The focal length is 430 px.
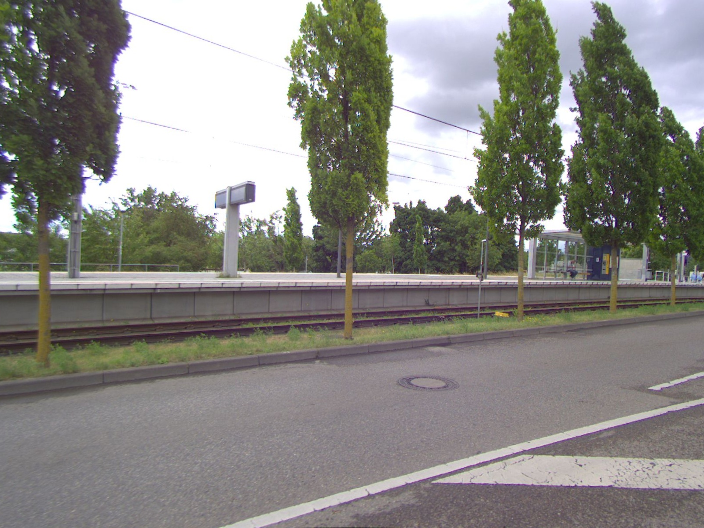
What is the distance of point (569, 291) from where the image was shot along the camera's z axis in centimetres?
2479

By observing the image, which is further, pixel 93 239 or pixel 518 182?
pixel 93 239

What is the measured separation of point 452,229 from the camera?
171ft

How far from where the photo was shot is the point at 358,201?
28.3ft

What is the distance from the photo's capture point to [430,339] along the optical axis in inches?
329

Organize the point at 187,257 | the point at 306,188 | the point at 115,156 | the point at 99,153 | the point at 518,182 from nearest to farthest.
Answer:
the point at 99,153 < the point at 115,156 < the point at 306,188 < the point at 518,182 < the point at 187,257

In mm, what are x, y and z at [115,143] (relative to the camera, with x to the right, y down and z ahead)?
(-3738, -1838, 6863)

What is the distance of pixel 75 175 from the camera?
6.01 metres

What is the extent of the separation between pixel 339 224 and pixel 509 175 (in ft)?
16.7

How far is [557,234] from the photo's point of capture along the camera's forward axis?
27.8 metres

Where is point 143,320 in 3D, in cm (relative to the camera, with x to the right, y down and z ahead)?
(-562, 147, 1164)

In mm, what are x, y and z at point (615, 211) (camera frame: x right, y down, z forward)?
(9018, -1714, 14876)

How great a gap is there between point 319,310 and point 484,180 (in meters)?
6.57

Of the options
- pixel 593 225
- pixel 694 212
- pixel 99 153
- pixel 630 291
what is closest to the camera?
pixel 99 153

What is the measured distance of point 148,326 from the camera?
11090 millimetres

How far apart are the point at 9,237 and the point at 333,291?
19.8 m

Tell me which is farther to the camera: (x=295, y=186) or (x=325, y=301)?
(x=295, y=186)

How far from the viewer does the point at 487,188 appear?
1244 centimetres

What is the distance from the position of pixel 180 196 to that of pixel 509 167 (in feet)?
141

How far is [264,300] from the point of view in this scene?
46.8ft

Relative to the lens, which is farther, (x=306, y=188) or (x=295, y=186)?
(x=295, y=186)

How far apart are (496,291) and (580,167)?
7263 mm

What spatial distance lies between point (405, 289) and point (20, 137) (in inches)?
553
